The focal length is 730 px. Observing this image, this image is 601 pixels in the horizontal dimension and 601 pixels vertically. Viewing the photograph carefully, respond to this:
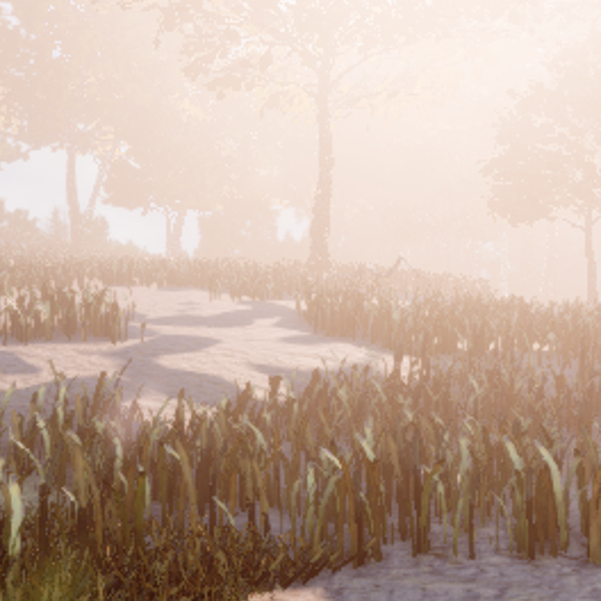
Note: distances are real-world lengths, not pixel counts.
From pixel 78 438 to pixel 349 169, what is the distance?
64.0m

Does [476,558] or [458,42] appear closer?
[476,558]

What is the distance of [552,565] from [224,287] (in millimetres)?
25484

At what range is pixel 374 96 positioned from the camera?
37.7 meters

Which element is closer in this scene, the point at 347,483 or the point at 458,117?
the point at 347,483

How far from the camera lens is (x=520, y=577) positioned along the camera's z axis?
22.0 ft

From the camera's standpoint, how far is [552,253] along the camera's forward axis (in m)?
62.1

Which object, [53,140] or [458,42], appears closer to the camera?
[458,42]

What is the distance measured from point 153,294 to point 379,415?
1688 cm

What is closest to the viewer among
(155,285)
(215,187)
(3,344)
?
(3,344)

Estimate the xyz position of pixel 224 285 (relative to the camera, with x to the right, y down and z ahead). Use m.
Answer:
(-3.67, -0.74, 33.05)

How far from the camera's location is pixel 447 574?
6735 mm

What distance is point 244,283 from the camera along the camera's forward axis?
2767cm

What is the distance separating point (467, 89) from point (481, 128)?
7.91 m

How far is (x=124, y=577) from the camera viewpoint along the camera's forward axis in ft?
20.0

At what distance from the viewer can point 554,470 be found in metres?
7.78

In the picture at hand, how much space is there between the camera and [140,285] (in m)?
32.6

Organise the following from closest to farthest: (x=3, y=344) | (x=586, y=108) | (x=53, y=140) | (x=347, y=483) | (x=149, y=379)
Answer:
(x=347, y=483) < (x=149, y=379) < (x=3, y=344) < (x=586, y=108) < (x=53, y=140)

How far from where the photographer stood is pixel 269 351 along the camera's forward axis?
58.9ft

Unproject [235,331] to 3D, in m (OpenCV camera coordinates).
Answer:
(-1.95, 0.82, 20.43)

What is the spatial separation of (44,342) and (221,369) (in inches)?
177

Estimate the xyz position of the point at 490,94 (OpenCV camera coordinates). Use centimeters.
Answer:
(1460, -1651, 5978)

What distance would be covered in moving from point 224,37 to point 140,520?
3254 centimetres
